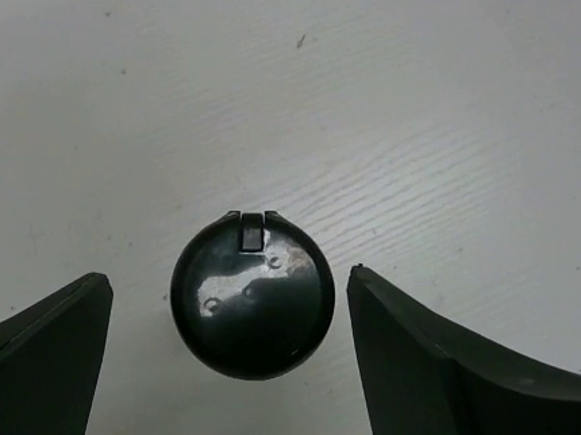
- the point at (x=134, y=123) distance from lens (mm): 246
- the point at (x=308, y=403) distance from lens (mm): 227
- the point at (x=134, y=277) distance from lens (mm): 233
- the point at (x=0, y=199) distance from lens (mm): 237
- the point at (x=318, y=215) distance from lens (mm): 241
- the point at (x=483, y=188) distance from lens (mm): 246
